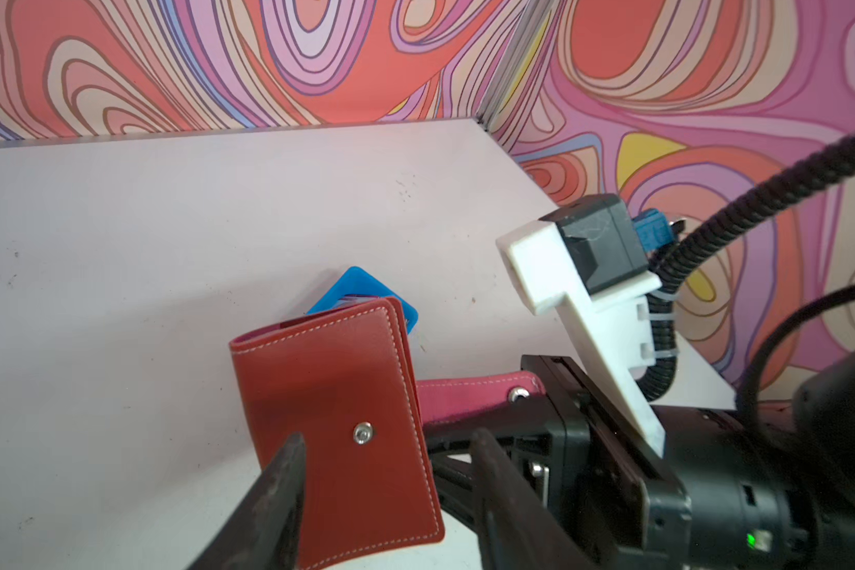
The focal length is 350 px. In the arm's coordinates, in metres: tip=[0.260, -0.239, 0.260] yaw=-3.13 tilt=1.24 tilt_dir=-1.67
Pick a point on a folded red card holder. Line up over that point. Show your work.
Folded red card holder: at (336, 407)
Where the gripper would land: (341, 504)
Error right in the image: about -0.009 m
Error up in the image: about 0.027 m
Image right, in the arm's axes = (cos(yaw), sin(yaw)) = (cos(-3.13), sin(-3.13)) = (-1.000, -0.012)
Image up, in the arm's axes = (-sin(yaw), cos(yaw)) = (0.012, -1.000)
Move = error right * image right + error up * image up = -0.009 * (-1.000, -0.012) + 0.027 * (0.012, -1.000) = (0.009, -0.027) m
Target = tip + move = (0.260, -0.239) + (0.009, -0.027) = (0.269, -0.266) m
Distance to move = sqrt(0.009^2 + (-0.027)^2) = 0.028 m
Lined up before moving (within 0.02 m)? 0.028 >= 0.02, so no
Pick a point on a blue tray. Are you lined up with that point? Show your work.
Blue tray: at (363, 286)
Where the gripper would land: (341, 504)
Error right in the image: about 0.036 m
Error up in the image: about 0.223 m
Image right, in the arm's axes = (cos(yaw), sin(yaw)) = (cos(-3.13), sin(-3.13)) = (-1.000, -0.012)
Image up, in the arm's axes = (-sin(yaw), cos(yaw)) = (0.012, -1.000)
Move = error right * image right + error up * image up = 0.036 * (-1.000, -0.012) + 0.223 * (0.012, -1.000) = (-0.033, -0.223) m
Target = tip + move = (0.260, -0.239) + (-0.033, -0.223) = (0.227, -0.462) m
Distance to move = sqrt((-0.033)^2 + (-0.223)^2) = 0.225 m
Lined up (within 0.02 m)? 0.225 >= 0.02, so no
